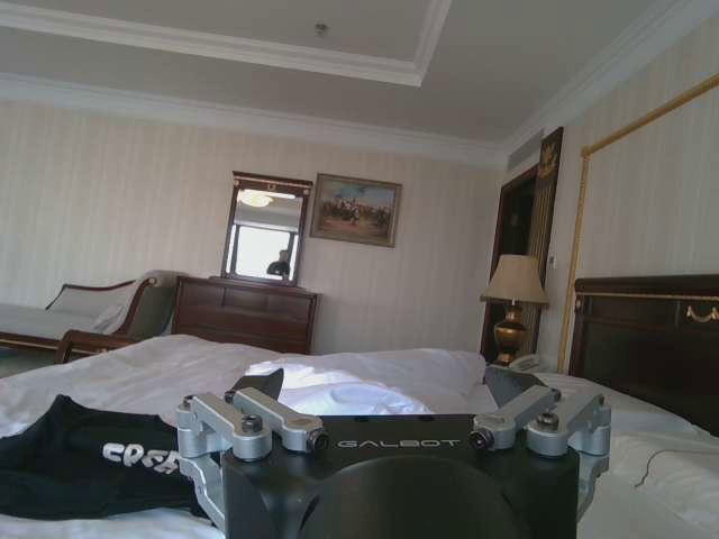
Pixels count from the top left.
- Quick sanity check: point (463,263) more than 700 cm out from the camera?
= No.
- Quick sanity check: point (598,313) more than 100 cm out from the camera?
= Yes.
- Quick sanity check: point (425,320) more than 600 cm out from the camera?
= No.
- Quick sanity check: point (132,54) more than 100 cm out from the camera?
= Yes.
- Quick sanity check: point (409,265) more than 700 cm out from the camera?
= No.
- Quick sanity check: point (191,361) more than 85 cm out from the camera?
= Yes.
